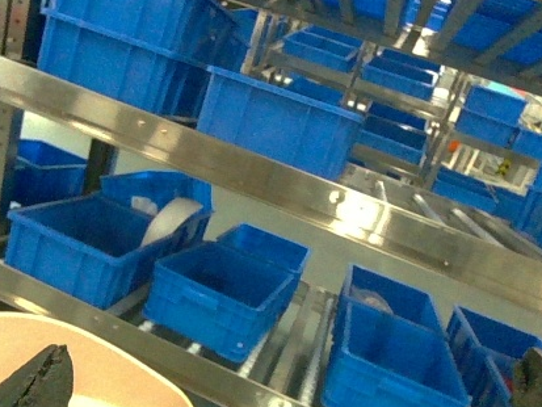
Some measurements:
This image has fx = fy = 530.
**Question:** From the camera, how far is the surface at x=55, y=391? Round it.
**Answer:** 9 cm

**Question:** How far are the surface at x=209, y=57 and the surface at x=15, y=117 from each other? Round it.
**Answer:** 58 cm

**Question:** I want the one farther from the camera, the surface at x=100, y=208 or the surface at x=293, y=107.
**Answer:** The surface at x=100, y=208

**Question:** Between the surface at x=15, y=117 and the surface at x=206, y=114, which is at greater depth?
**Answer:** The surface at x=15, y=117

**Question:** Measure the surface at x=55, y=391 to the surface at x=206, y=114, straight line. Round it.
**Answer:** 114 cm

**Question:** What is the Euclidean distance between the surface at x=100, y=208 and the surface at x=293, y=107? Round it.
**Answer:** 98 cm

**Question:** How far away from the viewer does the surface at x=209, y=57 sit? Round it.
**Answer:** 150 cm

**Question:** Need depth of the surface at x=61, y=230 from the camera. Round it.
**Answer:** 165 cm

